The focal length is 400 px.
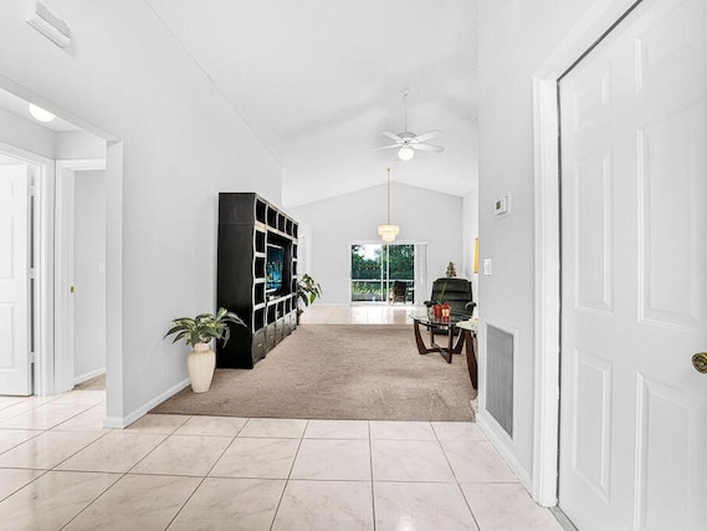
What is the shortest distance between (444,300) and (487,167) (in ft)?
14.5

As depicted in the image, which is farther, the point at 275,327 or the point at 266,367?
the point at 275,327

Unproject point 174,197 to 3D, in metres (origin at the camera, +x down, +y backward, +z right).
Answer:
(-0.57, -3.37, -1.51)

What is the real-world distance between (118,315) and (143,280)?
0.34m

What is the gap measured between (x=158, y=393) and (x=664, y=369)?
3.18 meters

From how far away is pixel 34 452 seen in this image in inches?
92.4

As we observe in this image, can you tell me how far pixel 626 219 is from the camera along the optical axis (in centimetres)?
140

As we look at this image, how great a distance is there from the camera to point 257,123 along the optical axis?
17.5 ft

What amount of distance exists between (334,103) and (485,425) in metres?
4.12

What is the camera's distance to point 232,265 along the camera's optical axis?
13.7ft

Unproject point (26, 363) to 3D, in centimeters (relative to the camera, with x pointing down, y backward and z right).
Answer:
(83, -336, -276)

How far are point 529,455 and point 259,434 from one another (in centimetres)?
161

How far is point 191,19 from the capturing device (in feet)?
10.3

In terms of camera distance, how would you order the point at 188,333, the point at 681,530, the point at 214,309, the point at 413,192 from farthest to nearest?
1. the point at 413,192
2. the point at 214,309
3. the point at 188,333
4. the point at 681,530

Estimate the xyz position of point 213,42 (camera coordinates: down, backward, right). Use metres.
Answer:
(-1.93, -3.48, -1.22)

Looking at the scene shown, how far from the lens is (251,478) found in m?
2.08

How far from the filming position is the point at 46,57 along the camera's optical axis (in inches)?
80.8

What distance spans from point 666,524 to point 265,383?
119 inches

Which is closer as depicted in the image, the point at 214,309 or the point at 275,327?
the point at 214,309

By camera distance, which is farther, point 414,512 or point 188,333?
point 188,333

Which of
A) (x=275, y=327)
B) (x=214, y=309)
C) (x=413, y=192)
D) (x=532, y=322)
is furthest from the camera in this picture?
(x=413, y=192)

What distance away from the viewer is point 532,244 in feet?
6.38

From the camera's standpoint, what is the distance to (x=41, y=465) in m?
2.19
